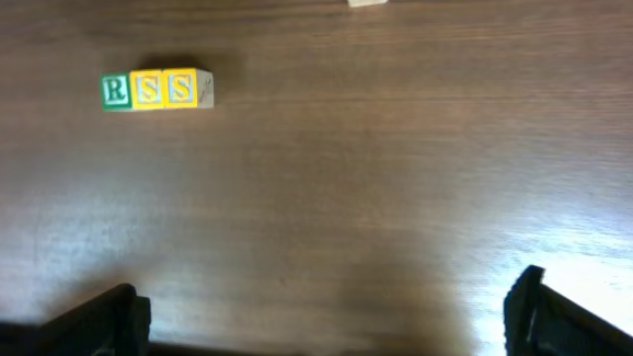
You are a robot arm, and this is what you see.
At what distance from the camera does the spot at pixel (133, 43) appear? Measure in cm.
It's about 32.0 centimeters away.
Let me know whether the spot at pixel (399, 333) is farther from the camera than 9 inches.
yes
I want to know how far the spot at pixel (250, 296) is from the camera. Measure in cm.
34.2 centimeters.
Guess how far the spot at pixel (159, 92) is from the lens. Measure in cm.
Around 29.1 centimeters.
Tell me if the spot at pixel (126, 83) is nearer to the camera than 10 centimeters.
no
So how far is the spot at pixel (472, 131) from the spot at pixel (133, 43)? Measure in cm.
That's roughly 30.6 centimeters.
